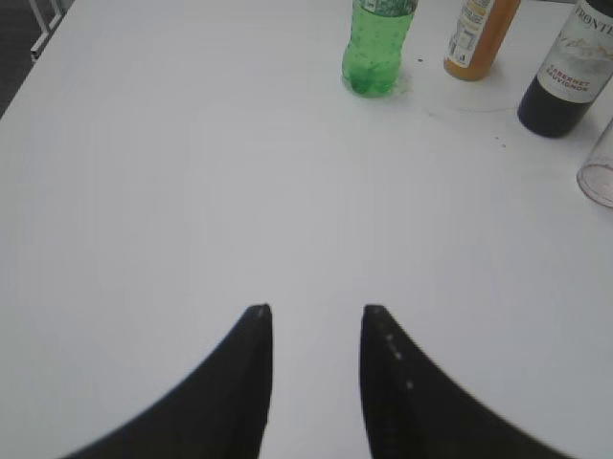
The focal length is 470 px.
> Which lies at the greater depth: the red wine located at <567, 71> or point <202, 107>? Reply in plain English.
Point <202, 107>.
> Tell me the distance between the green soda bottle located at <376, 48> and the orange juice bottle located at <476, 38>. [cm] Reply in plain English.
Close to 10.5 cm.
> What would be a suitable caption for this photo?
A gripper reaches over a mostly empty white table with several bottles near its far edge.
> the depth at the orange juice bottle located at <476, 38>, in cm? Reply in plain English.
Somewhere near 45.7 cm.
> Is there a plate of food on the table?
No, there is no plate of food on the table.
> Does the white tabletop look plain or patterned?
The white tabletop looks plain.
